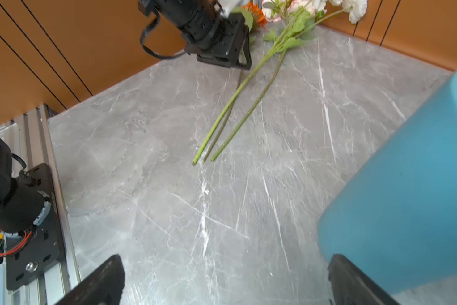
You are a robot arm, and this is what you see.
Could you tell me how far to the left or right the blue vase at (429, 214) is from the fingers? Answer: right: 11.3 cm
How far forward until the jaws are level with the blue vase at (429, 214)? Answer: 2.3 cm
